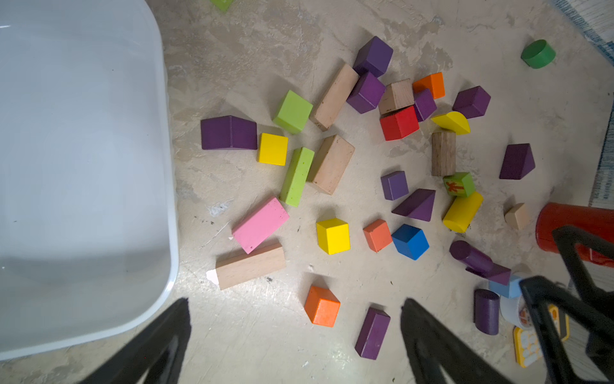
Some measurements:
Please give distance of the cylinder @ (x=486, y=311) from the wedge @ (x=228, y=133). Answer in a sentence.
The distance from the cylinder @ (x=486, y=311) to the wedge @ (x=228, y=133) is 46.1cm.

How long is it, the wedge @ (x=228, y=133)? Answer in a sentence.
The real-world length of the wedge @ (x=228, y=133) comes to approximately 5.5cm.

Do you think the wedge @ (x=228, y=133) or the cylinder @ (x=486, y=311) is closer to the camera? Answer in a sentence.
In this photo, of the wedge @ (x=228, y=133) and the cylinder @ (x=486, y=311), the one closer to the camera is the wedge.

